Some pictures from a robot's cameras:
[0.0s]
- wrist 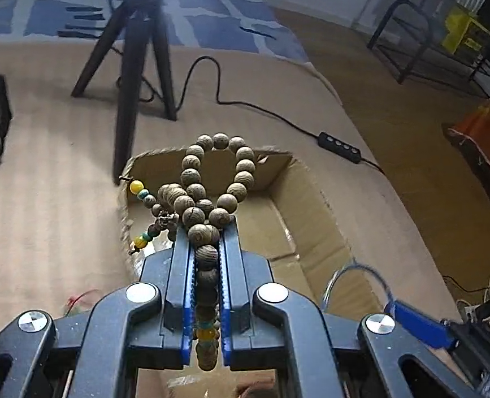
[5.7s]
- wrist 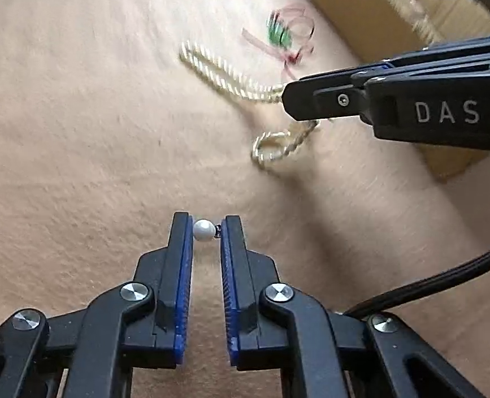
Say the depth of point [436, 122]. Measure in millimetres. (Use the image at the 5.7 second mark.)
Approx. 82 millimetres.
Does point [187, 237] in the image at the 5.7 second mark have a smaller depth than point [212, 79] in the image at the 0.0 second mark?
Yes.
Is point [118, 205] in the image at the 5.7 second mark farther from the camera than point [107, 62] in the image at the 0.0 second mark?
No.
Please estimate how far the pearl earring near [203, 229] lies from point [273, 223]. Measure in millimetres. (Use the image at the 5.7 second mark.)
Approx. 36 millimetres.
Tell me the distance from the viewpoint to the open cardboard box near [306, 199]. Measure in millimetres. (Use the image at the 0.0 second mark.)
Approx. 323 millimetres.
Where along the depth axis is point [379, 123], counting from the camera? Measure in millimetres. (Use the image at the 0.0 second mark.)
Approx. 1288 millimetres.
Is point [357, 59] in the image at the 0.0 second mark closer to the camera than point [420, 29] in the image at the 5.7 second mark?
No.
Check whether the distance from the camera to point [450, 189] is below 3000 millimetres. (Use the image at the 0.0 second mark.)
Yes.
